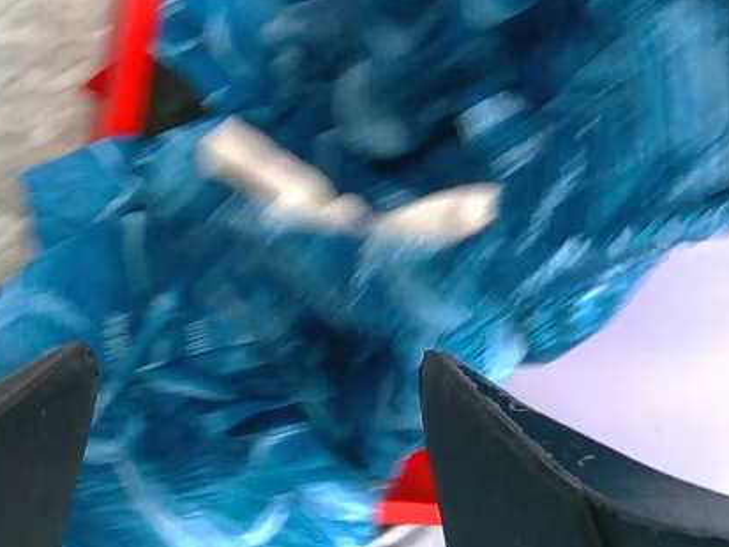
Input: Straight-line distance, gripper fingertips to the fabric at (270, 369) in cm? Just the number.
Output: 16.5
